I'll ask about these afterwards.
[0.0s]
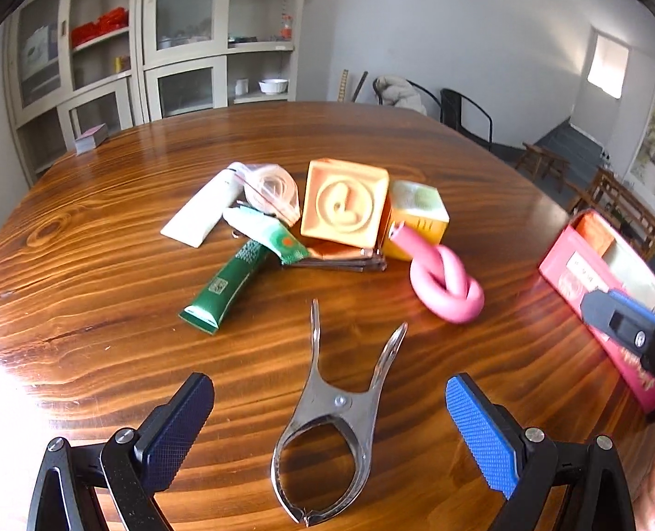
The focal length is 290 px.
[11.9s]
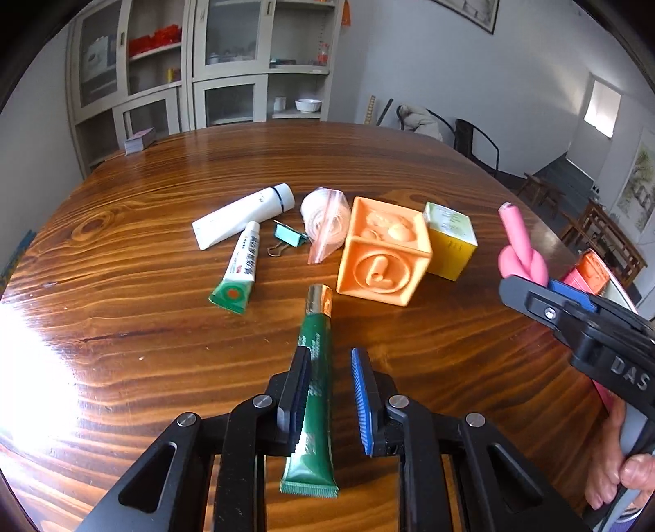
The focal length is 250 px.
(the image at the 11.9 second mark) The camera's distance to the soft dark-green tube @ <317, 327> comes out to 14 centimetres.
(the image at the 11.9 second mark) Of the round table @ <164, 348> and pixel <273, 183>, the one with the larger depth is pixel <273, 183>.
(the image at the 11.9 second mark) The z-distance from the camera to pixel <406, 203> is 29 centimetres.
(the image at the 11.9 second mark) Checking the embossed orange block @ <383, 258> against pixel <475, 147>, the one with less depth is the embossed orange block @ <383, 258>.
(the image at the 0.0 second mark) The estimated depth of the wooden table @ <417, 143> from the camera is 46 centimetres.
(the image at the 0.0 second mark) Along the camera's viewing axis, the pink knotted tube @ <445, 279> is 18 centimetres out.
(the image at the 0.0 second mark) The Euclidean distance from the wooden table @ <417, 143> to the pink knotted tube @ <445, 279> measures 36 centimetres.
